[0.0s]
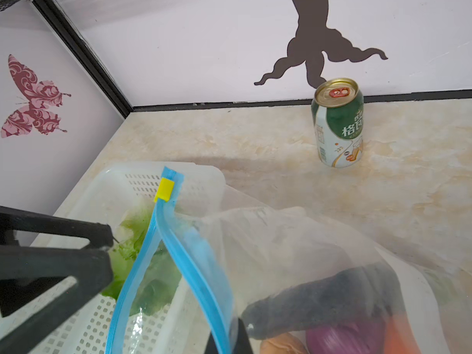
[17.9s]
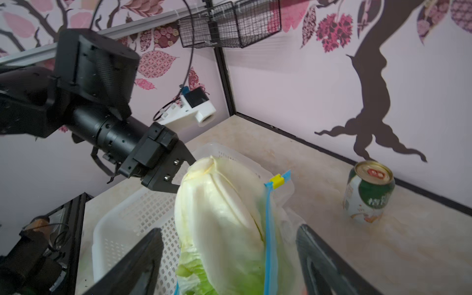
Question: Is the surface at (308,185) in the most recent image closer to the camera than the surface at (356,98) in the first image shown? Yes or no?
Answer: No.

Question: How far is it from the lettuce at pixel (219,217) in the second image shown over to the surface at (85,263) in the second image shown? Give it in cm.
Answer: Approximately 51.5 centimeters.

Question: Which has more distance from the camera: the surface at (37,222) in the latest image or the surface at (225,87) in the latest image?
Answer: The surface at (225,87) in the latest image.

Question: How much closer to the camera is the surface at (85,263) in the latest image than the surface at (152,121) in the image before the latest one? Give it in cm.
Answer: 28.8 centimeters.

